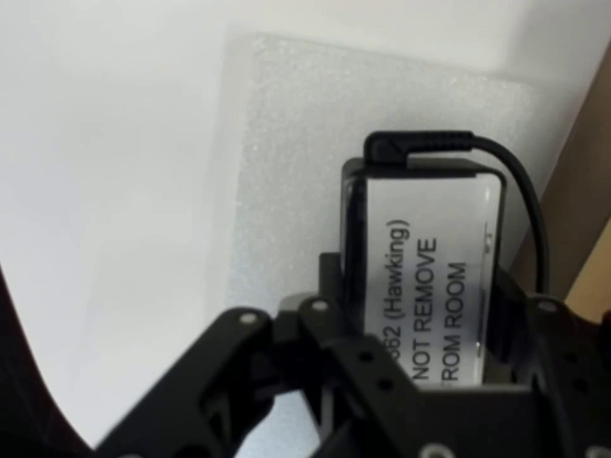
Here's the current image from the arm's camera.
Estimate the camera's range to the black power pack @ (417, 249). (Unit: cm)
The black power pack @ (417, 249) lies at roughly 14.5cm from the camera.
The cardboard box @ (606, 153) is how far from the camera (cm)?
In camera coordinates, the cardboard box @ (606, 153) has a depth of 16.4cm.
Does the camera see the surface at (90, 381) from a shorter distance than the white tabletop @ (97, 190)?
no
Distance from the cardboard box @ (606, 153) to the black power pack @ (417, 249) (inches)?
Taking depth into account, the black power pack @ (417, 249) and the cardboard box @ (606, 153) are 3.2in apart.
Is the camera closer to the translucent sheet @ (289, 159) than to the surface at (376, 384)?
no
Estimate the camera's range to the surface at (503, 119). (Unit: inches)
From where the picture was taken, the surface at (503, 119) is about 7.0in away.
